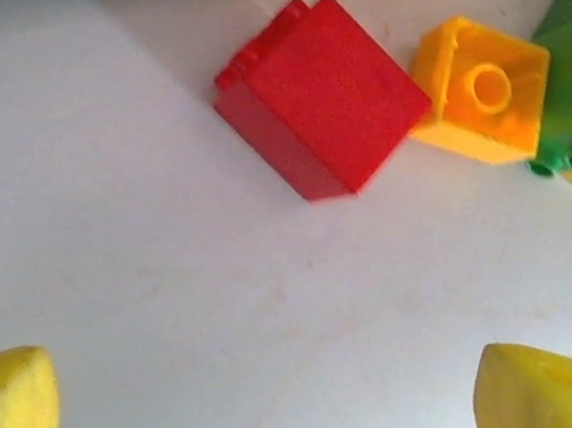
[request] From the camera's angle, does the red brick near (322, 97) head right if it's pushed at the orange brick near (479, 87)?
[reply] yes
[request] Which direction, as seen by the camera, would carry the orange brick near (479, 87) away from the red brick near (322, 97) rather than toward it: right or left?
[reply] right
